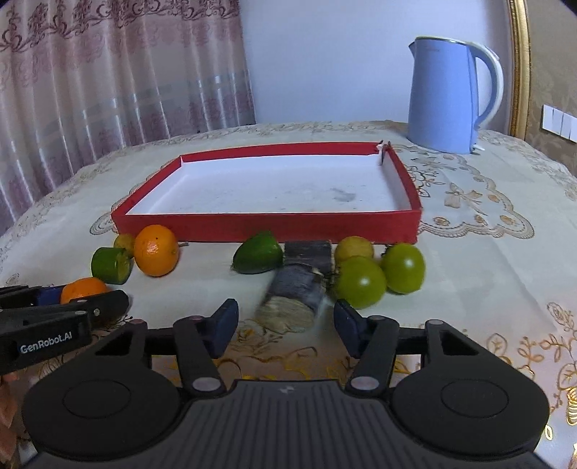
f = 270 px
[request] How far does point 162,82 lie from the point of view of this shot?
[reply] 88.0 cm
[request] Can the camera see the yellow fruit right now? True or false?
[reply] True
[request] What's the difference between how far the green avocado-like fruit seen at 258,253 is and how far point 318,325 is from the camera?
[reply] 3.4 cm
